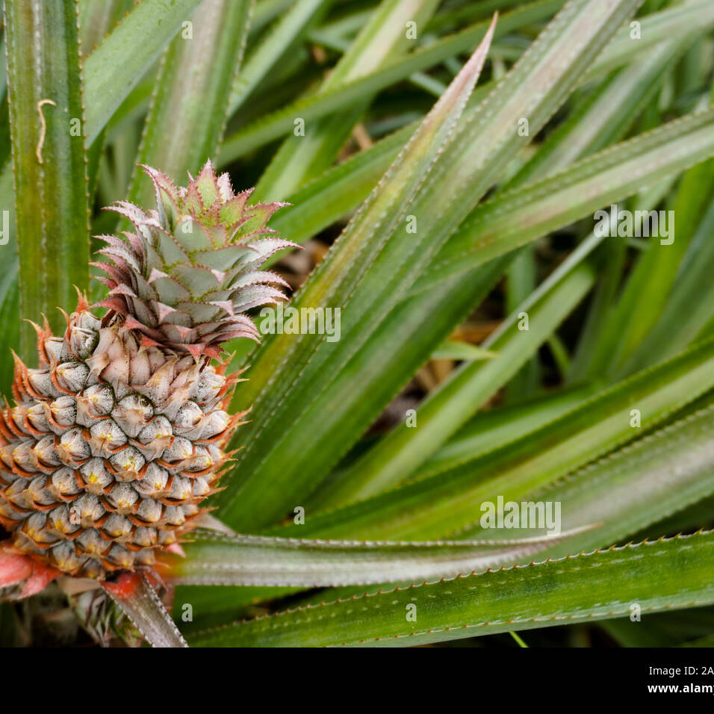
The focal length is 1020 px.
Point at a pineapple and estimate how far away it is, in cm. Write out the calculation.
Location: (136, 387)
Endpoints: (51, 567), (226, 174)
Size in pixels = sqrt((226 - 51)^2 + (567 - 174)^2) = 430 px
True size ≈ 19.1 cm
Distance from the camera = focal length * true size / size in pixels = 1020 * 19.1 / 430 = 45.3 cm
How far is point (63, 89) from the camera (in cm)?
48.4
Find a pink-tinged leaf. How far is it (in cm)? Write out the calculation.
Location: (341, 561)
Endpoints: (166, 564), (591, 526)
Size in pixels = sqrt((591 - 166)^2 + (564 - 526)^2) = 427 px
True size ≈ 20.1 cm
Distance from the camera = focal length * true size / size in pixels = 1020 * 20.1 / 427 = 48.0 cm
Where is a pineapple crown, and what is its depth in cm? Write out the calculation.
Location: (192, 264)
Endpoints: (128, 328), (252, 190)
Size in pixels = sqrt((252 - 128)^2 + (328 - 190)^2) = 186 px
True size ≈ 7.8 cm
Distance from the camera = focal length * true size / size in pixels = 1020 * 7.8 / 186 = 42.8 cm
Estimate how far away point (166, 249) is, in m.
0.422
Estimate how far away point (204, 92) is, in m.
0.589
